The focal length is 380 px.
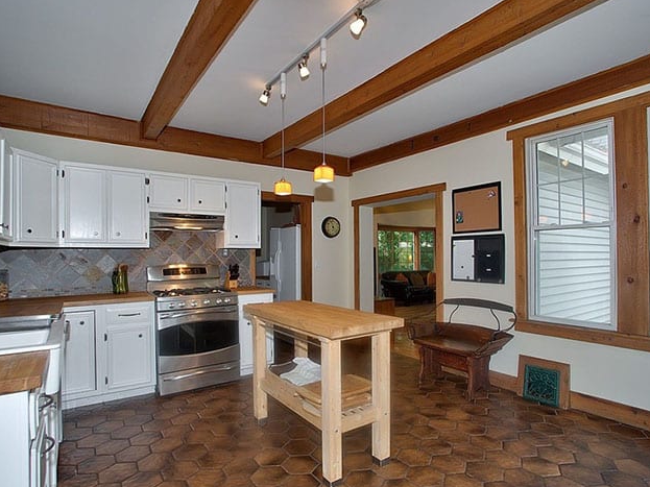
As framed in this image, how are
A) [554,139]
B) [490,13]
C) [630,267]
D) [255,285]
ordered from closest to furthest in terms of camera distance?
1. [490,13]
2. [630,267]
3. [554,139]
4. [255,285]

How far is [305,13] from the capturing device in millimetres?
2331

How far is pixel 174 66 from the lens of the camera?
2850 mm

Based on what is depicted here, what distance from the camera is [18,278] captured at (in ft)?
11.9

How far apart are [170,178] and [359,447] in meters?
3.16

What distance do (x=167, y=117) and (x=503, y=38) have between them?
2.78m

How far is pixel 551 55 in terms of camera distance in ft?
8.98

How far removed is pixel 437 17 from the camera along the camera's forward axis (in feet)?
7.68

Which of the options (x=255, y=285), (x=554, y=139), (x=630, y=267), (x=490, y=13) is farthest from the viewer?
(x=255, y=285)

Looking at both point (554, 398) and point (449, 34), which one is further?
point (554, 398)

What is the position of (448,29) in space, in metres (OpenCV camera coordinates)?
(0.79, -1.36, 2.47)

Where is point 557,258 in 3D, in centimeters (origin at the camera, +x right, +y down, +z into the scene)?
(217, 14, 345)

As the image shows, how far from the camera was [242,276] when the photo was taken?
4.77 m

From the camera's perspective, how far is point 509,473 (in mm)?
2193

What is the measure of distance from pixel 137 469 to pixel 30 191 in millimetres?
2445

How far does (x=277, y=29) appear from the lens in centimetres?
251

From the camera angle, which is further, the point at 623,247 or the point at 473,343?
the point at 473,343

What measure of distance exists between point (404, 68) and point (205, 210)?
2528 millimetres

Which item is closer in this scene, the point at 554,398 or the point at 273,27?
the point at 273,27

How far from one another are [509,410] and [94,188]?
4278 mm

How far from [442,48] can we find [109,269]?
371cm

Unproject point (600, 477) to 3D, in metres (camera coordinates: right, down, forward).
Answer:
(1.63, 1.39, 2.13)

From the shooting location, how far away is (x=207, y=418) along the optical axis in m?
3.09
